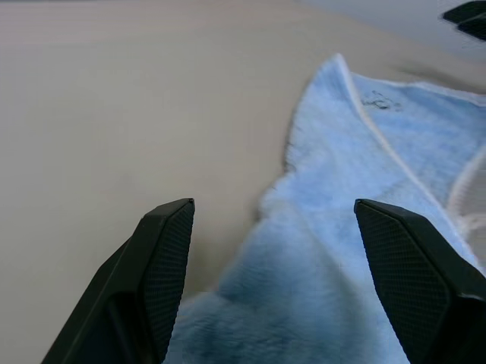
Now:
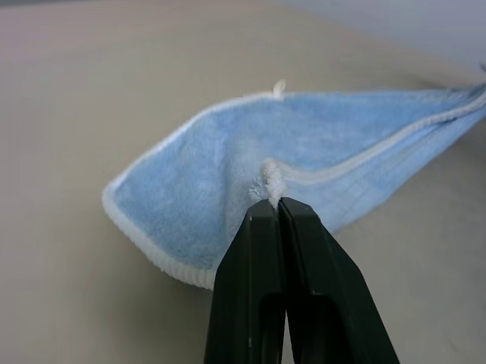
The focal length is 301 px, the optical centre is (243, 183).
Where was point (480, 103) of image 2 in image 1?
out of view
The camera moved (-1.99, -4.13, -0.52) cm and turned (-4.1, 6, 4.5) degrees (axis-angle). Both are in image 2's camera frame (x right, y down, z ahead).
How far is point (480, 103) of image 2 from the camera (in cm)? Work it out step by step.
Same point in image 1: out of view, so can't triangulate
Estimated depth ≈ 26.5 cm
